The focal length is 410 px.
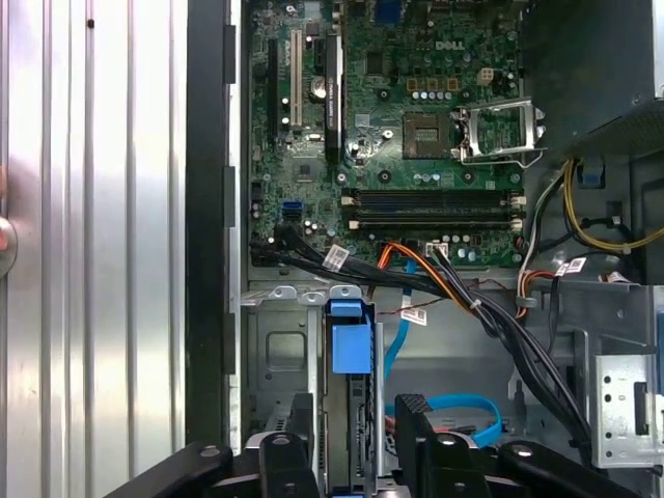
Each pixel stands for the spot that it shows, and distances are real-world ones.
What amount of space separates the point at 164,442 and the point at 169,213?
0.212m

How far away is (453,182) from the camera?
370mm

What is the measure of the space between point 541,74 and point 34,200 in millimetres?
474

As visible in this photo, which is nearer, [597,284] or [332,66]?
[597,284]

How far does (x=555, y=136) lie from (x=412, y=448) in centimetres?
30.4

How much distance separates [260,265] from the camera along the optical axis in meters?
0.362

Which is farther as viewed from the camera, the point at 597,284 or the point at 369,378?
the point at 597,284

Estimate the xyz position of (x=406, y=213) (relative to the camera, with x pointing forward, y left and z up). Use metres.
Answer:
(0.359, -0.066, 0.036)

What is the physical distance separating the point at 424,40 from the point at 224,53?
231 millimetres

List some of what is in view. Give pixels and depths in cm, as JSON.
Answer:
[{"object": "green motherboard", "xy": [415, 135], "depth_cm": 36.9}]

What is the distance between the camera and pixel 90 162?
0.386 metres

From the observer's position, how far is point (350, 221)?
1.133 feet

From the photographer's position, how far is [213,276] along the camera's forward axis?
0.679 ft

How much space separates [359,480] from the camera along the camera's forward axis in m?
0.226

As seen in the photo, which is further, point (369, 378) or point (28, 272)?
point (28, 272)

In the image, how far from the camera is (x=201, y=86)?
0.210 m

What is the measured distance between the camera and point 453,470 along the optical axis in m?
0.095

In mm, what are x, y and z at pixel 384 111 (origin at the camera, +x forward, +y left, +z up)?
(371, -49, 130)
